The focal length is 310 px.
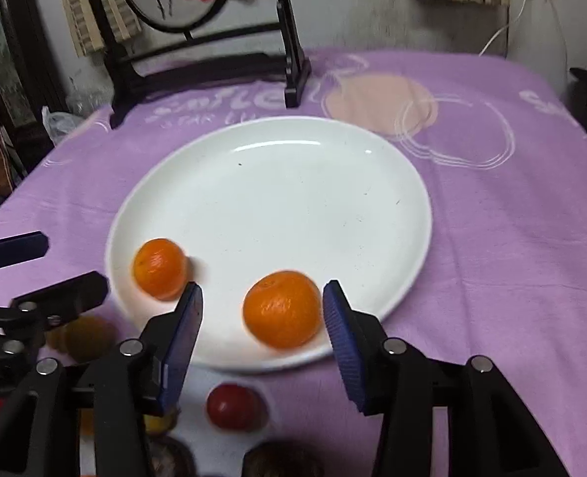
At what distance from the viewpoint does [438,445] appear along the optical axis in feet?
0.42

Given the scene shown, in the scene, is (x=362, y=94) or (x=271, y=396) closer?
(x=271, y=396)

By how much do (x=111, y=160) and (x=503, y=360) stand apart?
48.3 cm

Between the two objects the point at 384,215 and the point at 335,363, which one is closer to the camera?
the point at 335,363

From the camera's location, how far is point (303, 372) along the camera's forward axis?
172 mm

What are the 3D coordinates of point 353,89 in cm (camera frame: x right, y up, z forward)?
(8.7, 20.3, 37.9)

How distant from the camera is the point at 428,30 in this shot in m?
0.77

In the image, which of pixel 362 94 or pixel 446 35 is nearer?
pixel 362 94

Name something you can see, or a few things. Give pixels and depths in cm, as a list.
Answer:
- white plate (279, 184): 28.0 cm
- red tomato (233, 406): 14.4 cm

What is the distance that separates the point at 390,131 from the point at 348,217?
0.457 feet

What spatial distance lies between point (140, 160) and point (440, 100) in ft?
1.32

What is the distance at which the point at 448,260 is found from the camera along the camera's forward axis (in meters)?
0.20

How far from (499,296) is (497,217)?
74 mm

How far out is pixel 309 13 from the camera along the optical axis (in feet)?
2.68

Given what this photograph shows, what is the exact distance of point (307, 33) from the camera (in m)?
0.88

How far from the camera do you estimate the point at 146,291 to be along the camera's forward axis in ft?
0.63

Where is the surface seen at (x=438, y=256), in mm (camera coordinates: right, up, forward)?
(107, -15, 207)

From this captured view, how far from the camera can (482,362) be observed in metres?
0.07
